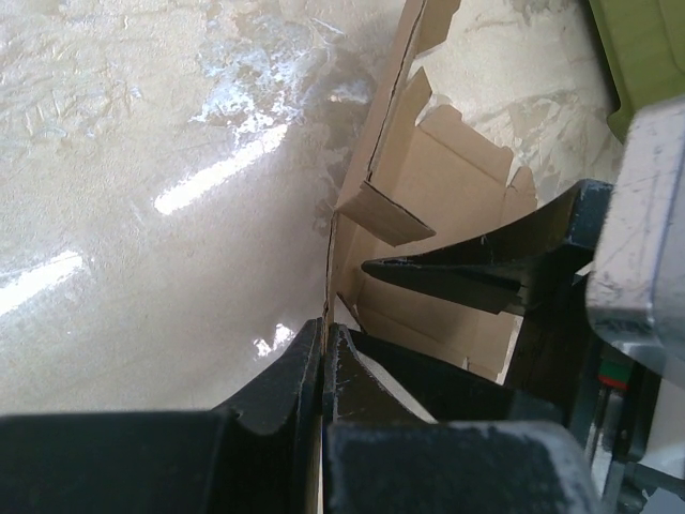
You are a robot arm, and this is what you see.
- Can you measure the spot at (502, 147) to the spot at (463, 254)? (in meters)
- About 0.163 m
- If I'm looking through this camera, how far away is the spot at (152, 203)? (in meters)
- About 0.208 m
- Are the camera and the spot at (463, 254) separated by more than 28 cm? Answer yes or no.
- No
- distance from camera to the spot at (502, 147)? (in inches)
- About 11.4 in
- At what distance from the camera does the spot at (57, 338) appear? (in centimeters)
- About 19.4 cm
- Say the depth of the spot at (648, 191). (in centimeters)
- About 6.0 cm
